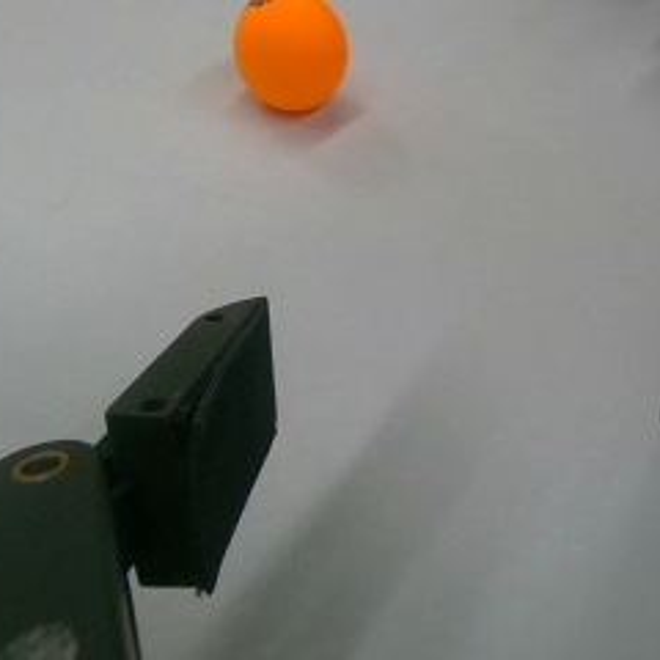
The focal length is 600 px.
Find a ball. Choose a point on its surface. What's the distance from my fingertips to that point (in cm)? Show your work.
Where the fingertips would meet: pixel (463, 341), depth ≈ 11.2 cm
Ball: pixel (290, 50), depth ≈ 19.7 cm
Forward = object depth − fingertip depth = 19.7 − 11.2 = 8.5 cm
Right of the fingertips ≈ -5.0 cm
Down from the fingertips ≈ -9.4 cm
Straight-line distance = √(forward² + right² + down²) = √(8.5² + (-5.0)² + (-9.4)²) = 13.6 cm
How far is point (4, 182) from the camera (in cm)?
18.4
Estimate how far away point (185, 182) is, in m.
0.20
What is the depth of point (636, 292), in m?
0.20
